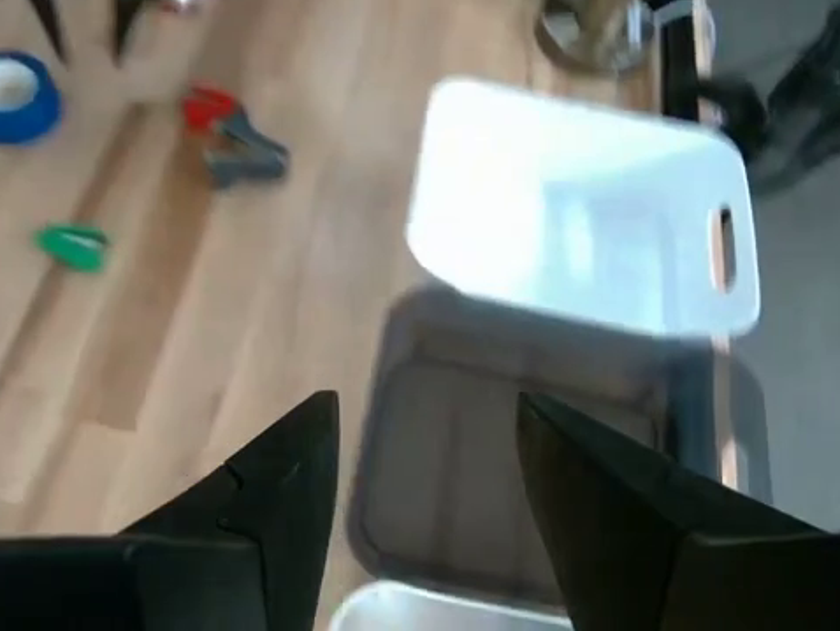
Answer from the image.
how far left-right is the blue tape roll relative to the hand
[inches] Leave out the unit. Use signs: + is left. +10.4
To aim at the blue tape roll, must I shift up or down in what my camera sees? up
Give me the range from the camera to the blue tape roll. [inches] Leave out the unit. 14.9
